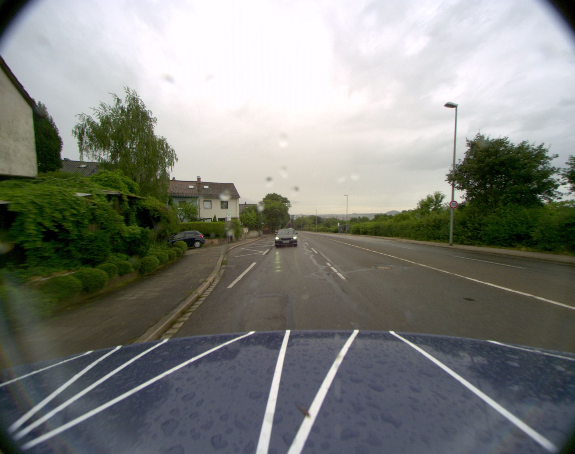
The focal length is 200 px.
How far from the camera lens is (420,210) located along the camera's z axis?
2402 cm

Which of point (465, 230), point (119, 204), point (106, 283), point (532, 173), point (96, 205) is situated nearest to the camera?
point (106, 283)

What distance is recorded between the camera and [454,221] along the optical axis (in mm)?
16750

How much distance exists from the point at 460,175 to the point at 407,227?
1024 cm

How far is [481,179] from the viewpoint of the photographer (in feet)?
45.1

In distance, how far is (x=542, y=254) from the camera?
422 inches

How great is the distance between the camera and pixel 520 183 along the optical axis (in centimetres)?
1229

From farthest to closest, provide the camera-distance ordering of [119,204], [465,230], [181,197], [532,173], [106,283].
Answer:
[181,197]
[465,230]
[532,173]
[119,204]
[106,283]

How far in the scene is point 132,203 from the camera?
25.2 feet

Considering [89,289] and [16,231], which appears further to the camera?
[89,289]

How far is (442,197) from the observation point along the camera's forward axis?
22.4 meters

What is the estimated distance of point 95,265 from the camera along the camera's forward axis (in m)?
4.68

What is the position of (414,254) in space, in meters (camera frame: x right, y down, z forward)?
(7.40, 1.46, 11.85)

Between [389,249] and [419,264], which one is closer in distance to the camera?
[419,264]

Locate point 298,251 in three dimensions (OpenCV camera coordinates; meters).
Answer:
(0.73, 1.63, 14.70)

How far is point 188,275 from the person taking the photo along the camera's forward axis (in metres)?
7.11

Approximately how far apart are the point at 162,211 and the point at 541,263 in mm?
16864

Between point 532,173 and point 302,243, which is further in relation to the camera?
point 302,243

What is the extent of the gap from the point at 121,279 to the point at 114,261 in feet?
3.08

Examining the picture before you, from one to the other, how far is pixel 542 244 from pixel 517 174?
14.1ft

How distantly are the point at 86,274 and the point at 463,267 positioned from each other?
11.8 metres

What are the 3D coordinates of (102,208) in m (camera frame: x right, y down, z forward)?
(-4.57, -0.51, 4.94)

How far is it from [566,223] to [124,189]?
19869 millimetres
